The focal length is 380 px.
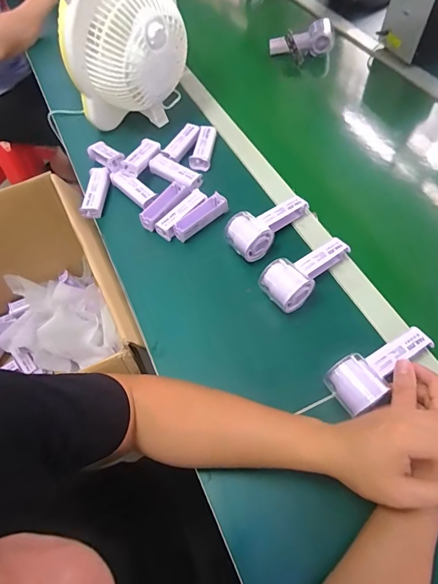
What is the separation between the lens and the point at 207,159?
72.0cm

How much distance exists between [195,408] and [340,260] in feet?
1.080

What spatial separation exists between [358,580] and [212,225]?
50.9 cm

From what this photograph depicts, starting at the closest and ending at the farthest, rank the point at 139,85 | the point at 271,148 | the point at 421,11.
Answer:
the point at 139,85 < the point at 421,11 < the point at 271,148

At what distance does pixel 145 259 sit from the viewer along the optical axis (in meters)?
0.671

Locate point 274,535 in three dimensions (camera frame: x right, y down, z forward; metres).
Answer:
(0.060, 0.264, 0.409)

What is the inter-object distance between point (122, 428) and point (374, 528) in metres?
0.272

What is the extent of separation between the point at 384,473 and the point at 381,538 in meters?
0.087

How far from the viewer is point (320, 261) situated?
563 millimetres

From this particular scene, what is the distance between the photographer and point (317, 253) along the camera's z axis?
57.1 centimetres

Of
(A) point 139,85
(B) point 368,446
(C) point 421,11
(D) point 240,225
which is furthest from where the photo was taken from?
(C) point 421,11

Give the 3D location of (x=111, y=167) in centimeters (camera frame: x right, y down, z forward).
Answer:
(-20.0, -23.2, 70.3)

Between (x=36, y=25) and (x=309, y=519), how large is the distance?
51.35 inches

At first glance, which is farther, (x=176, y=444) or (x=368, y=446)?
(x=176, y=444)

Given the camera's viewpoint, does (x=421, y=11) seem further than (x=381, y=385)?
Yes

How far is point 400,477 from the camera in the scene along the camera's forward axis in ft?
1.078

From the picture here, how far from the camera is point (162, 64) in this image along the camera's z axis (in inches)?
27.37

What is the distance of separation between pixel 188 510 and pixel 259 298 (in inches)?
12.00

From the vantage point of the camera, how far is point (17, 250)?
0.799 m

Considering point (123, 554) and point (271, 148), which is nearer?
point (123, 554)

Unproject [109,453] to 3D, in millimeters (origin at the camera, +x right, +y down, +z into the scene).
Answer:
(-118, 175, 402)

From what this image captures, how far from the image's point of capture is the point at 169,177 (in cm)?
70.4

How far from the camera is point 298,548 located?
39.5cm
